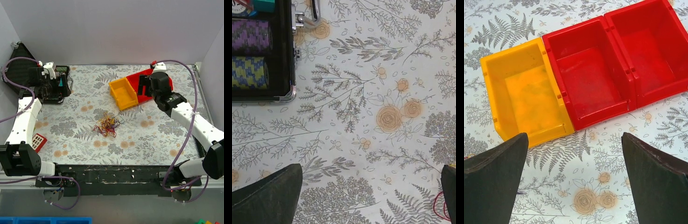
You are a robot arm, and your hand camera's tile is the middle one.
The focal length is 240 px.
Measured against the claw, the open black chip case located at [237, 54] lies left.
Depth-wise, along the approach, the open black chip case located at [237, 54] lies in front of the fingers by 178mm.
